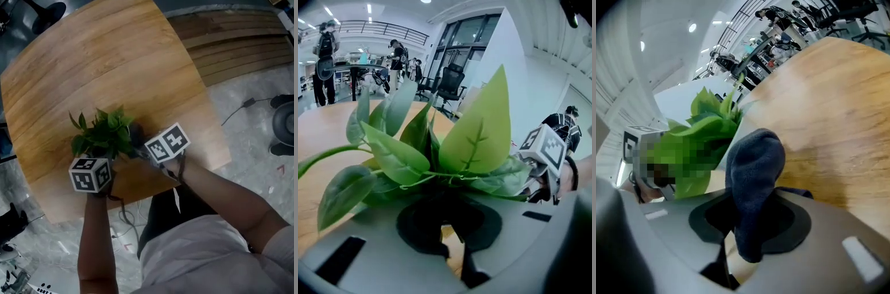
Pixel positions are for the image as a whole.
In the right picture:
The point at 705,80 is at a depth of 4191 mm.
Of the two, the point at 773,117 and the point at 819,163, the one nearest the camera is the point at 819,163.
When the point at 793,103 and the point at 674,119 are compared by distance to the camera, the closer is the point at 793,103.
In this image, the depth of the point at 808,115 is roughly 148 mm.
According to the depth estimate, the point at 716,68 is 5653 mm from the camera.
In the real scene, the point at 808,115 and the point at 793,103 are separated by 80 mm, point to point.
